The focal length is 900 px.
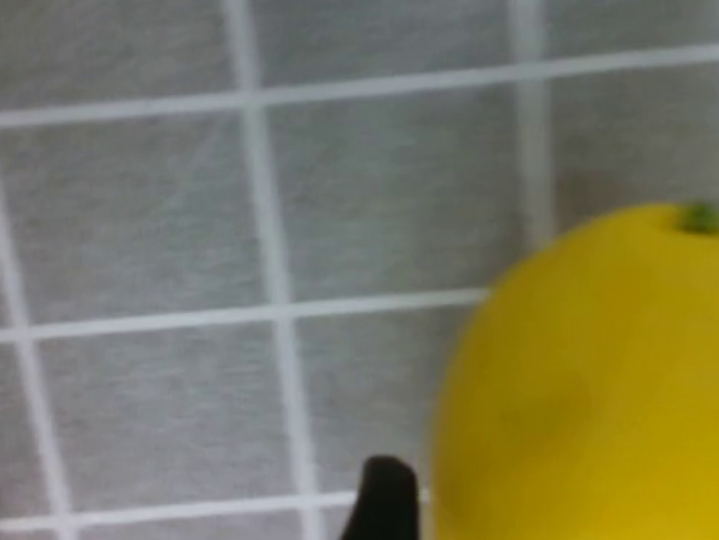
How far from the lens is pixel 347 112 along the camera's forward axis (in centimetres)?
14.7

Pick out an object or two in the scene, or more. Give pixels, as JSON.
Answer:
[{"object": "lemon", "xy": [623, 423]}]

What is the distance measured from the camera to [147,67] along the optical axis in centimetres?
14.6

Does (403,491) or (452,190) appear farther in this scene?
(452,190)

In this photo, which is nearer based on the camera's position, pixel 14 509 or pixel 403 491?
pixel 403 491

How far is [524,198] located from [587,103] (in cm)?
1.8

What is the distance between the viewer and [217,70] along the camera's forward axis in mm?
146

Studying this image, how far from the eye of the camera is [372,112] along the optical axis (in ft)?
0.48

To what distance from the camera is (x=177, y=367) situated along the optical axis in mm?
159

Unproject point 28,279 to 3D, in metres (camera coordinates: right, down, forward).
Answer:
(-0.057, 0.002, 0.155)

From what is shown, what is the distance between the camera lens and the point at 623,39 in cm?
14.4

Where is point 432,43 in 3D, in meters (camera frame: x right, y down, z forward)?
(0.012, -0.036, 0.145)

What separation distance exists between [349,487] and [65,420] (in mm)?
53

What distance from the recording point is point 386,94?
147 millimetres

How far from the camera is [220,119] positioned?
0.485 feet

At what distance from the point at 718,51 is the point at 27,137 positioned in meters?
0.11

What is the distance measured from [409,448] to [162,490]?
46 millimetres
